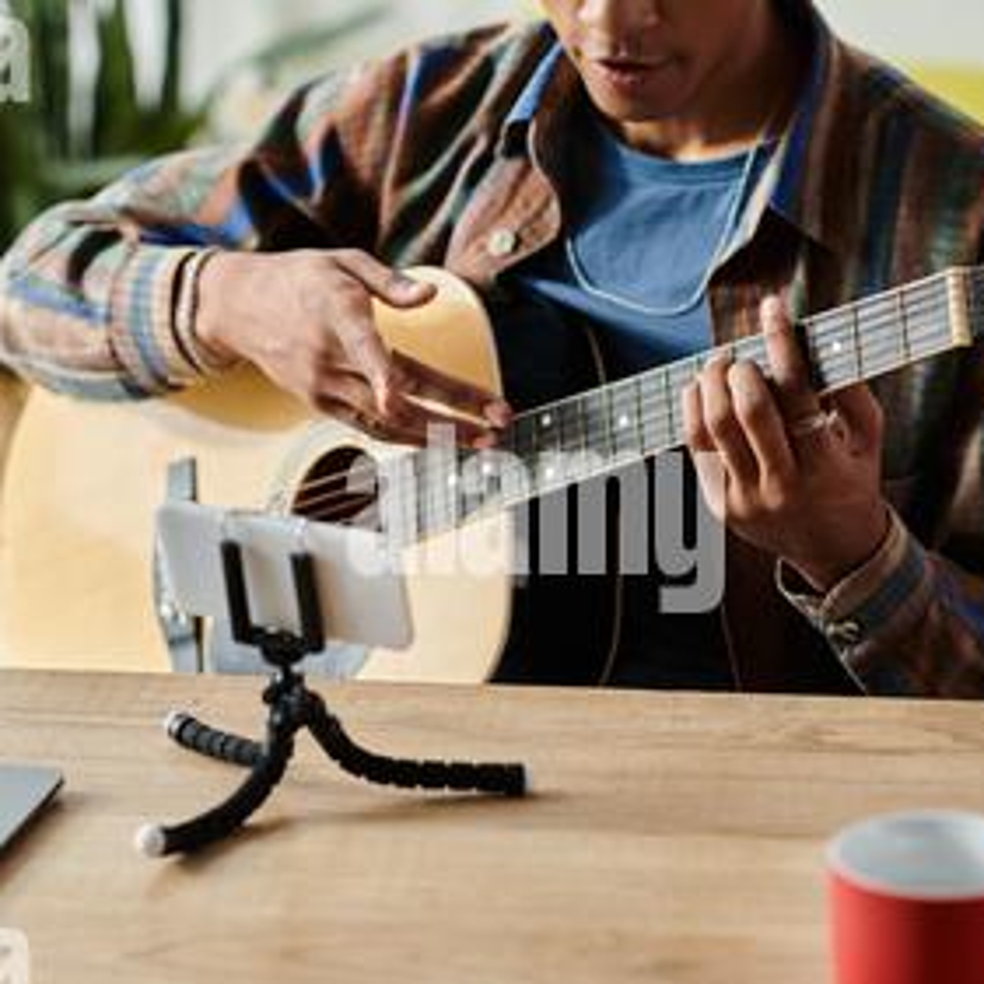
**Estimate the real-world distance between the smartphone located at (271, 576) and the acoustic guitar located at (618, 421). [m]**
Approximately 0.45m.

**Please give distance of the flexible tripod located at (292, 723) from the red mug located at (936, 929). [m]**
Approximately 0.45m.

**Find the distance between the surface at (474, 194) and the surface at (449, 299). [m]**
Approximately 0.12m.

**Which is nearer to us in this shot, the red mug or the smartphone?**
The red mug.

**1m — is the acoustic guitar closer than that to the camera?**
No.

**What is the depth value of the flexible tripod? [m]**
Approximately 1.97m.

